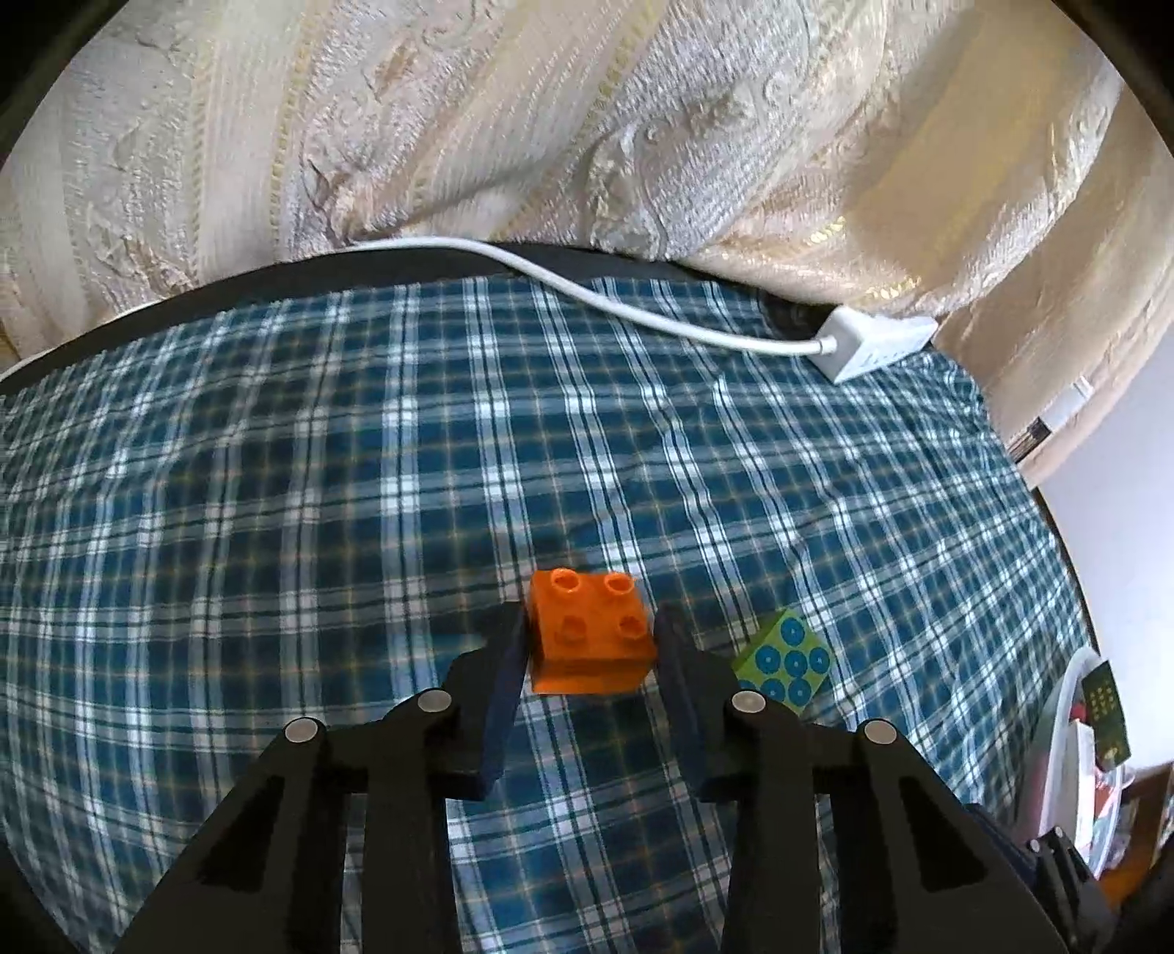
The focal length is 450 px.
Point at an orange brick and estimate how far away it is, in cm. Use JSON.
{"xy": [590, 635], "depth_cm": 11.5}
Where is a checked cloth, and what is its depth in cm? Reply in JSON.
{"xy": [292, 478], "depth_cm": 14.6}
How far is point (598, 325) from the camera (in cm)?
23.1
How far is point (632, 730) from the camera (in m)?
0.13
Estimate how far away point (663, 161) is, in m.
0.17
